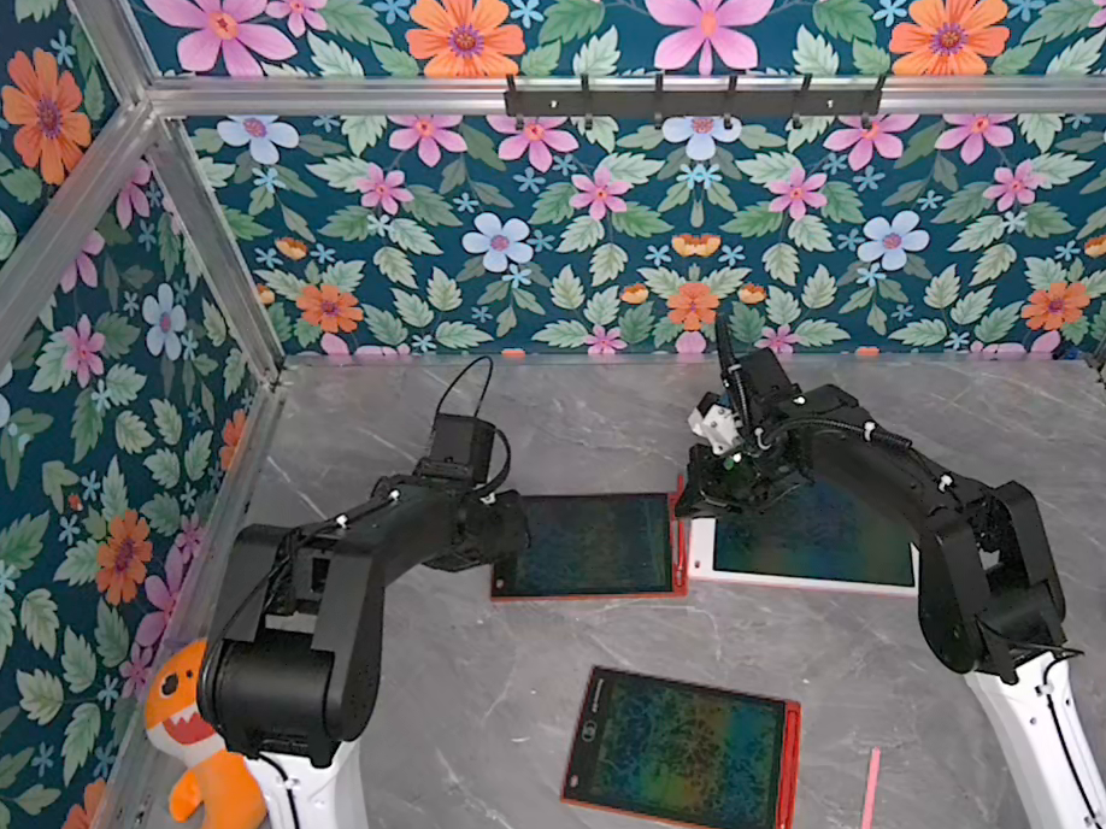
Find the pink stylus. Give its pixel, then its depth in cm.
(868, 815), 84.5 cm
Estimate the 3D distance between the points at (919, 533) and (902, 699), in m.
0.347
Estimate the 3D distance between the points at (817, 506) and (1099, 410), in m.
0.429
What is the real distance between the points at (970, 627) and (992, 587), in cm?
3.3
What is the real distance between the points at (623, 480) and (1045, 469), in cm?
53.8
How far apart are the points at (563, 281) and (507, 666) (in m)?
0.507
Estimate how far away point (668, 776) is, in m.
0.871
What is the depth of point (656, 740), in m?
0.890
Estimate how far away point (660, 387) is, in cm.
120.8
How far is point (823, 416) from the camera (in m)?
0.812
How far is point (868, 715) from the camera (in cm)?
91.9
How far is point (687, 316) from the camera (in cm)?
120.7
